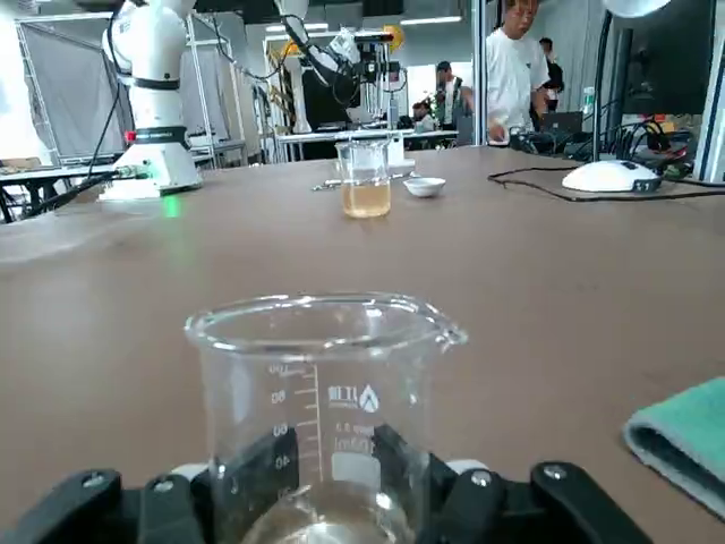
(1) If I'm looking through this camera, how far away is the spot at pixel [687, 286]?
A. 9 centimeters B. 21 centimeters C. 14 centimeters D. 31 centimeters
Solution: D. 31 centimeters
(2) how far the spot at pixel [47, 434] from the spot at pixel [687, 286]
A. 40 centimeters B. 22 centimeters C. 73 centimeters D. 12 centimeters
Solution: A. 40 centimeters
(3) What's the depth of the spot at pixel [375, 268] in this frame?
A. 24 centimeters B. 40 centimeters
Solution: B. 40 centimeters
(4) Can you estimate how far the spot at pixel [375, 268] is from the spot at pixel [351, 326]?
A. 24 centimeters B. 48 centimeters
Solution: A. 24 centimeters
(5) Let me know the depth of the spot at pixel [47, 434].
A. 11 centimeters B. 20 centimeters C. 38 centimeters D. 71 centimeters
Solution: B. 20 centimeters
